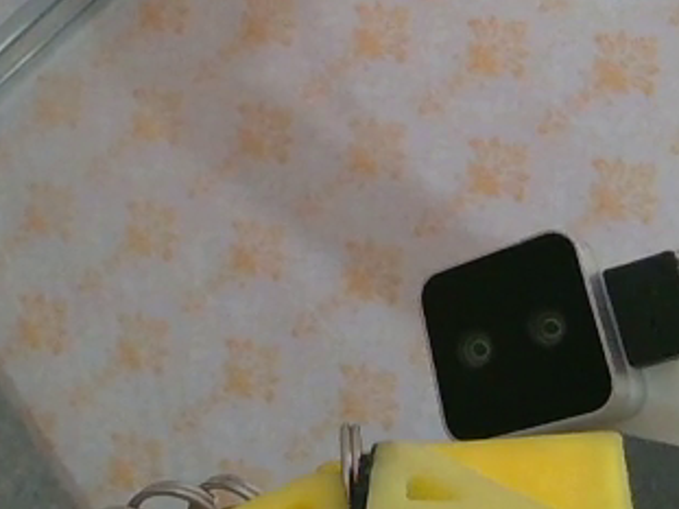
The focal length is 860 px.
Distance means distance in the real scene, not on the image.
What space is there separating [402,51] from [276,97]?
0.108 metres

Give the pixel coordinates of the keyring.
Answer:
[352, 444]

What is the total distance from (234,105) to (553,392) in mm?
542

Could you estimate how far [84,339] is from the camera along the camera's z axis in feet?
2.365

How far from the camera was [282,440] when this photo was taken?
0.677 metres

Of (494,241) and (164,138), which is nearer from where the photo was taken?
(494,241)

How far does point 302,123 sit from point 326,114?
0.068 ft

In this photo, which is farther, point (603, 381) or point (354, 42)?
point (354, 42)

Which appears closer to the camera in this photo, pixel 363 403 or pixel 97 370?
pixel 363 403

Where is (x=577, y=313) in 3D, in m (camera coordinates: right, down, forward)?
(0.052, 0.013, 0.189)

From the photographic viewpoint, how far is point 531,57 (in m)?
0.636

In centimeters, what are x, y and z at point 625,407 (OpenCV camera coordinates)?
(6.0, 3.2, 18.4)

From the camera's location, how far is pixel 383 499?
82mm

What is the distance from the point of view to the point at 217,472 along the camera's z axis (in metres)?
0.688

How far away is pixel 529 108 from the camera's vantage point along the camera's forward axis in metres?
0.636

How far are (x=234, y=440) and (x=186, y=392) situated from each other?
0.054 meters

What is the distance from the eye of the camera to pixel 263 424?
680 millimetres

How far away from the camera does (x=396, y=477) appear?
8.7cm
